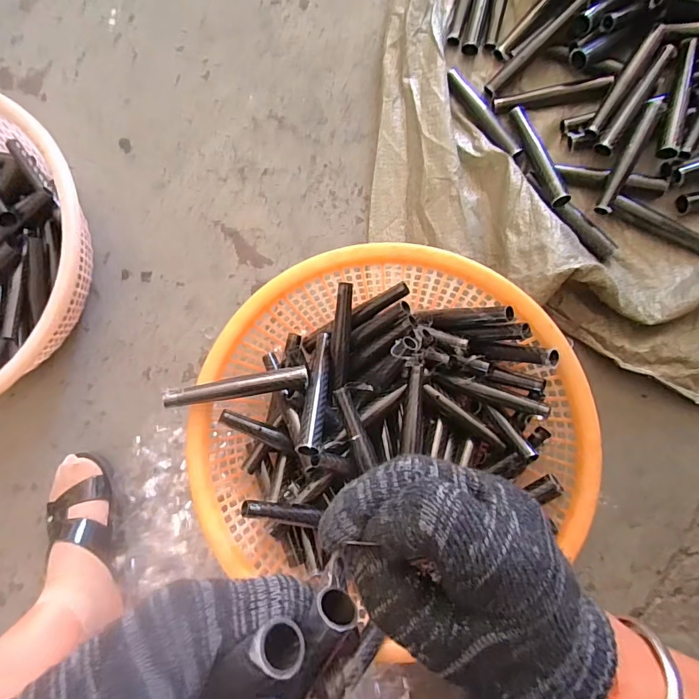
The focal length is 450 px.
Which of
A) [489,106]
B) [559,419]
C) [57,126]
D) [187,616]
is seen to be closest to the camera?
[187,616]

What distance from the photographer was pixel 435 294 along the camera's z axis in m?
0.529

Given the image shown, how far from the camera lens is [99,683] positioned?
0.158 m

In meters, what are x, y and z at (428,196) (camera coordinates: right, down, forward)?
(0.101, -0.195, 0.570)

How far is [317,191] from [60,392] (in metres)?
0.452

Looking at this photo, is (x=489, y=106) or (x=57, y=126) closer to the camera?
(x=489, y=106)

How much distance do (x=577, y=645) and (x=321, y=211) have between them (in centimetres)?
54.4

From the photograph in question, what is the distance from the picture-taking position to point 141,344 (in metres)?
0.612

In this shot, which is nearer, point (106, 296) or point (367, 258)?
point (367, 258)

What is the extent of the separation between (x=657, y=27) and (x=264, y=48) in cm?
50.2

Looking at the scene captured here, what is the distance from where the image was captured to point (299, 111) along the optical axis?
625 mm

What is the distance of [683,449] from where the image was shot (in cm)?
53.8

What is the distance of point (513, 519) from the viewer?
16.9 centimetres

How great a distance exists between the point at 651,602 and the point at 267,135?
0.770 meters

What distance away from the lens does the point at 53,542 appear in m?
0.523

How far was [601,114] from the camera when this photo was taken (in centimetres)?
54.9

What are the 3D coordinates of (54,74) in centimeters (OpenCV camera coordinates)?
(-43.3, -40.3, 65.5)

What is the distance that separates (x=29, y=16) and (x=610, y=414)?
0.990m

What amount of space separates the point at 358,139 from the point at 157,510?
55.1 cm

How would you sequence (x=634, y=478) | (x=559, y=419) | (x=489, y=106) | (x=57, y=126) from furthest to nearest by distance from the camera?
(x=57, y=126) > (x=489, y=106) > (x=634, y=478) > (x=559, y=419)

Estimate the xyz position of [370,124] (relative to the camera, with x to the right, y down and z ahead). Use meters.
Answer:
(0.029, -0.307, 0.608)

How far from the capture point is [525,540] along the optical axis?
0.529 ft
